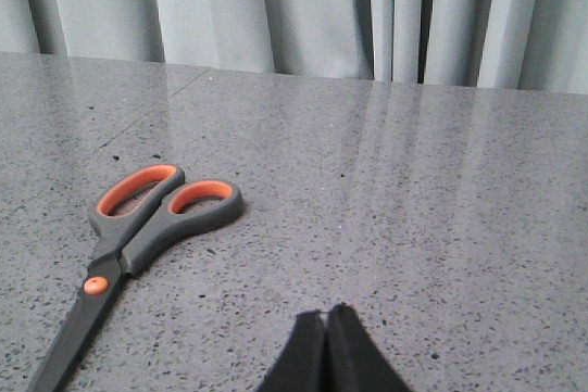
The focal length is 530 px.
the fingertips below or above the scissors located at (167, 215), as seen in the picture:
below
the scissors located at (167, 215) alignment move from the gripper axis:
left by 8.5 centimetres / down by 3.7 centimetres
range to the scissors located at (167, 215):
29.1 centimetres
